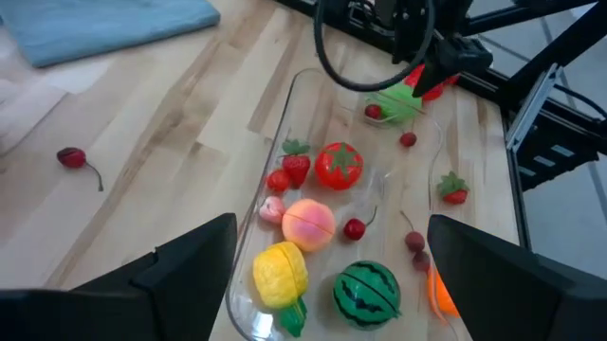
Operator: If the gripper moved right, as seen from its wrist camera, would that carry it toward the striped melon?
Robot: yes
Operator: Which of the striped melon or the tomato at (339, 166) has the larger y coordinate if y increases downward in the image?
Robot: the striped melon
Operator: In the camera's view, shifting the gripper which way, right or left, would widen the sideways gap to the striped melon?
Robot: left
